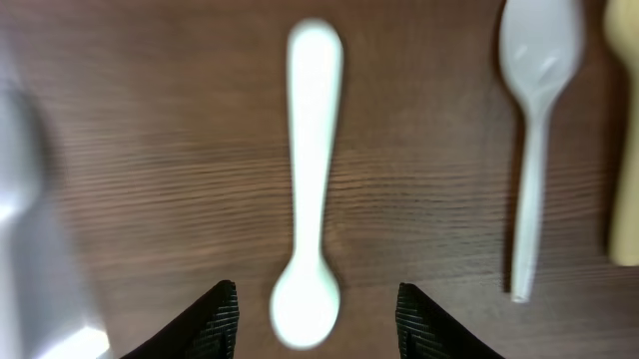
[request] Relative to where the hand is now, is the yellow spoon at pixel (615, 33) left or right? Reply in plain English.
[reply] Horizontally, the yellow spoon at pixel (615, 33) is offset from the gripper to the right.
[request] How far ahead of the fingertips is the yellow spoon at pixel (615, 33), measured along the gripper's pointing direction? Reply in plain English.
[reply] Looking down the gripper's axis, the fingertips are behind the yellow spoon at pixel (615, 33) by 95 mm.
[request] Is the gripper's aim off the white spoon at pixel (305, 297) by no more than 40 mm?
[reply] No.
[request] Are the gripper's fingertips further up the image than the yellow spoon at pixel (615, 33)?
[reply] No.
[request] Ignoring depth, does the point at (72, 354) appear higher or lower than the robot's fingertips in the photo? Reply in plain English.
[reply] The point at (72, 354) is lower in the photo.
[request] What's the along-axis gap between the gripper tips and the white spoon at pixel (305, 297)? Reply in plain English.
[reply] The gripper's remaining advance to be level with the white spoon at pixel (305, 297) is 55 mm.
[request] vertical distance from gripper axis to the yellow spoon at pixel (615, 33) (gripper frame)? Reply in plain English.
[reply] The up/down offset of the yellow spoon at pixel (615, 33) from the tool axis, in the gripper frame, is 70 mm up.
